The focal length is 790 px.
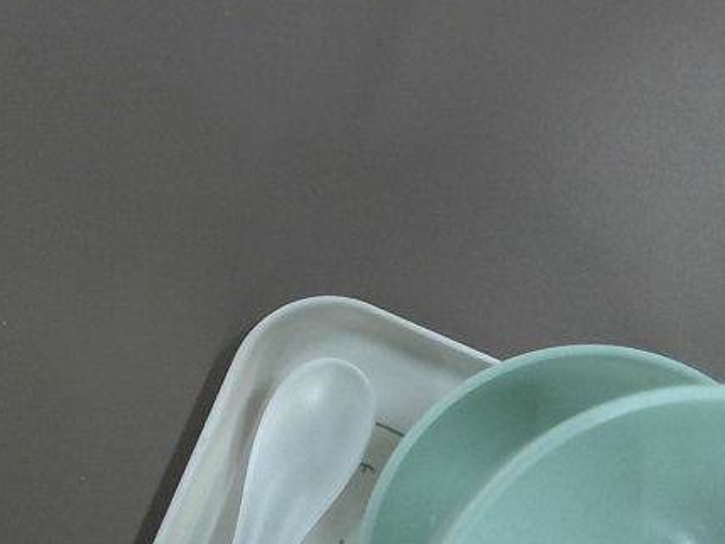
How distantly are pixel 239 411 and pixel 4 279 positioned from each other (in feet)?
0.306

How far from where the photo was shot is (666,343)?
11.45 inches

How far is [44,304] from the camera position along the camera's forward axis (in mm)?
269

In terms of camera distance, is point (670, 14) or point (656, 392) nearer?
point (656, 392)

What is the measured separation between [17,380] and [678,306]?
0.237m

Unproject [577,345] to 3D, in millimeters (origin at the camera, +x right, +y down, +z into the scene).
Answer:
(77, 26, 284)

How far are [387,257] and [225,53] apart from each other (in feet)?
0.308

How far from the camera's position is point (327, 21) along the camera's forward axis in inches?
11.46

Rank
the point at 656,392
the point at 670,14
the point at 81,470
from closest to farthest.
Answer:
the point at 656,392
the point at 81,470
the point at 670,14

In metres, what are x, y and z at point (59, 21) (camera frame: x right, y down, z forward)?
(-0.108, -0.089, 0.281)

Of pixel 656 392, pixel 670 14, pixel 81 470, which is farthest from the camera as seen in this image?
pixel 670 14

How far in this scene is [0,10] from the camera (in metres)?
0.279

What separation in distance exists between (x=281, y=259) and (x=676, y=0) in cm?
17.9

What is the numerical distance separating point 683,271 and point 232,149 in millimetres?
171

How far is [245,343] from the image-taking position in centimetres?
26.2

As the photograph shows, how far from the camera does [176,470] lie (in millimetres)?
267

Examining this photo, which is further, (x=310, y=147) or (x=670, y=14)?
(x=670, y=14)

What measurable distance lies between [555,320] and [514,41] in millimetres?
104

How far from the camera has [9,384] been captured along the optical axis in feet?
0.867

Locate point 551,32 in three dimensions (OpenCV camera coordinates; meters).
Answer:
(0.070, -0.089, 0.300)

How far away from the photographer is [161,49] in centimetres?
28.3

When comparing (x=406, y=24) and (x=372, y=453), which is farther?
(x=406, y=24)

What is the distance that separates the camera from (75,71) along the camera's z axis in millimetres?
279
